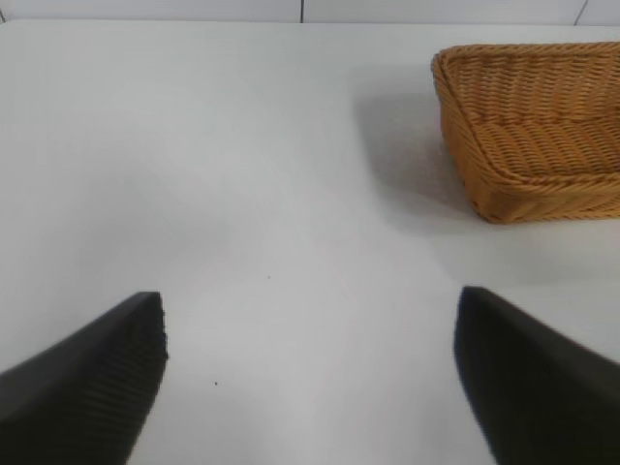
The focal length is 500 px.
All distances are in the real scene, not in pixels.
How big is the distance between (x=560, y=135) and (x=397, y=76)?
19.4cm

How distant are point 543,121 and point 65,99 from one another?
51.9 centimetres

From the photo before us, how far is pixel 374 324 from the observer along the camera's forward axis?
14.83 inches

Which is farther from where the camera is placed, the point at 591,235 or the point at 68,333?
the point at 591,235

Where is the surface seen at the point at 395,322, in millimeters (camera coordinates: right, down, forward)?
(60, 78, 379)

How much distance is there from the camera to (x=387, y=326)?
37.5cm

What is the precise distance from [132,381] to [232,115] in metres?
0.46

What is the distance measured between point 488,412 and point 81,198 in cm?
42.8

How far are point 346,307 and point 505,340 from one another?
0.29 meters

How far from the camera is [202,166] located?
48.6 cm

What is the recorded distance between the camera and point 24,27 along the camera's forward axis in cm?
62.5

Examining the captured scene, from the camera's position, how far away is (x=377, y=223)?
0.45m

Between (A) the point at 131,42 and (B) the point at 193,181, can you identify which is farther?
(A) the point at 131,42

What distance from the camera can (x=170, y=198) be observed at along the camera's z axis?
17.97 inches

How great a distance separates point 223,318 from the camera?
0.37m

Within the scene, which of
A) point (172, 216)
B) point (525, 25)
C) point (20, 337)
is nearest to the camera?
point (20, 337)

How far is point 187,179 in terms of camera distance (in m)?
0.47

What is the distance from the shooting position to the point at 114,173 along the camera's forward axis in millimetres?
474

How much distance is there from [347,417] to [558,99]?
1.346 ft

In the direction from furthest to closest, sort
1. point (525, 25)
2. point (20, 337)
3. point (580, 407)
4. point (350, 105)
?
point (525, 25), point (350, 105), point (20, 337), point (580, 407)

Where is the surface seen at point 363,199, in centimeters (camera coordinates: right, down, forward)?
(4.4, -1.9, 46.6)

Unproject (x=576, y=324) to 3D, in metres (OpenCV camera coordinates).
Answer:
(0.199, 0.080, 0.385)

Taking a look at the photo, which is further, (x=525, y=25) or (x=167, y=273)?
(x=525, y=25)
